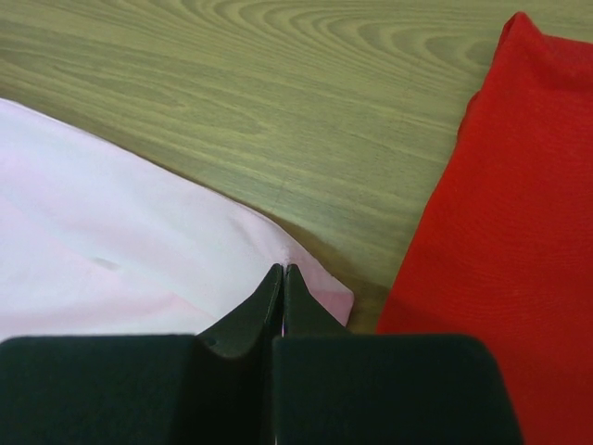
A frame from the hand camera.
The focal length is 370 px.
In this photo, of the spot at (542, 57) and the spot at (121, 104), the one closer to the camera is the spot at (542, 57).
The depth at the spot at (509, 169) is 6.4 inches.
The spot at (509, 169) lies at a distance from the spot at (342, 300) of about 4.1 inches.
The camera's distance to the spot at (342, 300) comes out to 8.0 inches.
Along the camera's viewing axis, the spot at (170, 118) is 10.0 inches out.
The depth at the spot at (528, 227) is 6.2 inches.
